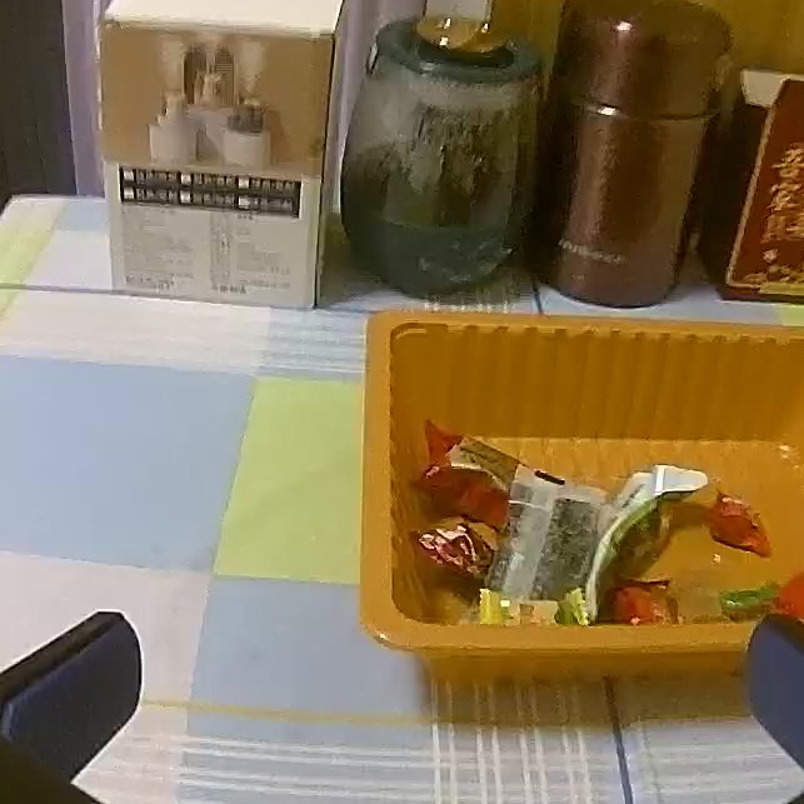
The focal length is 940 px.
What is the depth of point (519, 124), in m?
0.544
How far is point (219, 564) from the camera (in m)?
0.415
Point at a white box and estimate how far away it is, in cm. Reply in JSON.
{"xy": [216, 63], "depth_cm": 47.4}
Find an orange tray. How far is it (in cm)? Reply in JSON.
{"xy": [779, 413], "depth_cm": 50.9}
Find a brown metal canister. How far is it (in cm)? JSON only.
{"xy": [640, 63], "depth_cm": 52.4}
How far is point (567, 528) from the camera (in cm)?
41.3
